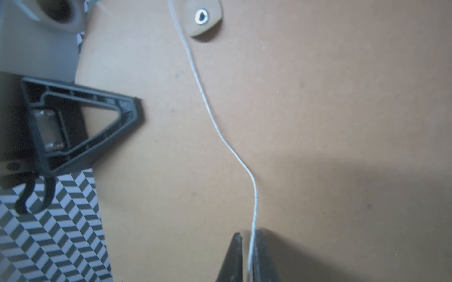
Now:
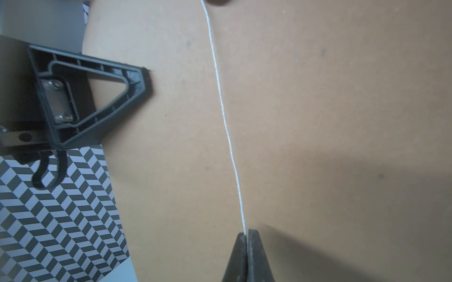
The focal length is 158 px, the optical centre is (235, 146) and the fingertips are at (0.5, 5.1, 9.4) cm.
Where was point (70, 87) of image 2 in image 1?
[62, 115]
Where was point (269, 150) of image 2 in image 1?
[257, 176]
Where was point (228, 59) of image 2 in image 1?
[214, 90]
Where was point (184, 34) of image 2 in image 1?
[172, 67]
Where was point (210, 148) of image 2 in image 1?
[197, 174]
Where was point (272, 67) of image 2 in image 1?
[254, 99]
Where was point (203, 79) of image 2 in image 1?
[191, 108]
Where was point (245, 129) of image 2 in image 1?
[232, 156]
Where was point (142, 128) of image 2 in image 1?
[133, 154]
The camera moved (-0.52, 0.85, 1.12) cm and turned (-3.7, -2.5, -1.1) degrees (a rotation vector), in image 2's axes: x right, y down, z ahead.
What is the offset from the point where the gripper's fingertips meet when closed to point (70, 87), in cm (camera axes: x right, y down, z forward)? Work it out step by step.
Match in image 1: (62, 115)
Lens distortion: small, but non-square pixels can throw off triangulation
Depth ≈ 11.1 cm
Right of the camera ≈ -11.7 cm
Down from the camera ≈ -3.9 cm
From the fingertips = (right, down, depth) - fingertips = (-11.7, -3.9, 11.1) - (0.5, 5.1, 9.4) = (-12.2, -9.0, 1.7) cm
Is that point where the fingertips would close? no
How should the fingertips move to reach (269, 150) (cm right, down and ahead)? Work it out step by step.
Match in image 1: (257, 176)
Lens distortion: small, but non-square pixels can throw off triangulation
Depth ≈ 9.1 cm
Right of the camera = (x - centre x) * depth / focal length = (269 - 235) * 9.1 / 158 = 2.0 cm
Down from the camera = (y - centre y) * depth / focal length = (150 - 146) * 9.1 / 158 = 0.2 cm
From the fingertips = (right, down, depth) - fingertips = (2.0, 0.2, 9.1) - (0.5, 5.1, 9.4) = (1.5, -4.9, -0.3) cm
Is that point where the fingertips would close? no
